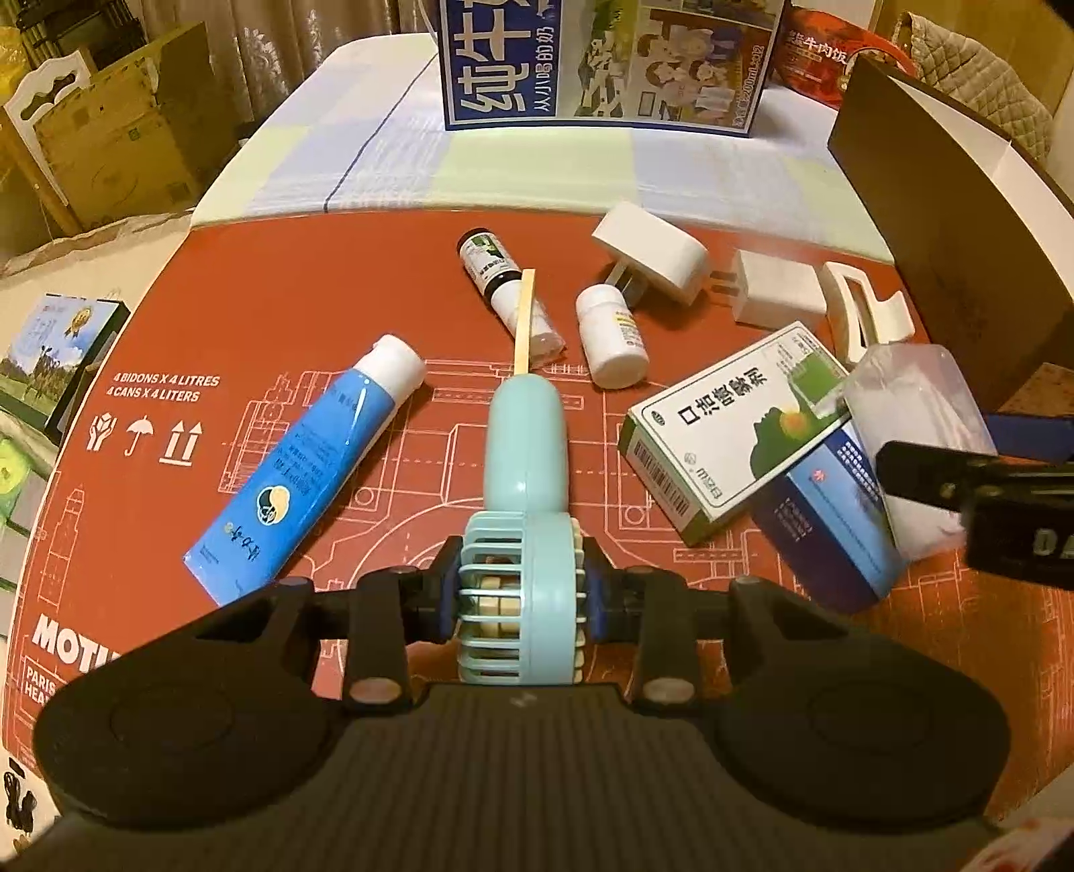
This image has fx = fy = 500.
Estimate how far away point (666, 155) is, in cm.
35.0
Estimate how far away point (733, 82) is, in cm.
32.7
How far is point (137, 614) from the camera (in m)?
0.169
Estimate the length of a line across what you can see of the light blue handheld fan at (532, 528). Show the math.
Physical span ≈ 3.1 cm
Edge pixels: (466, 528), (579, 529)
Apparent span = √((579 - 466)² + (529 - 528)²) = 113 px
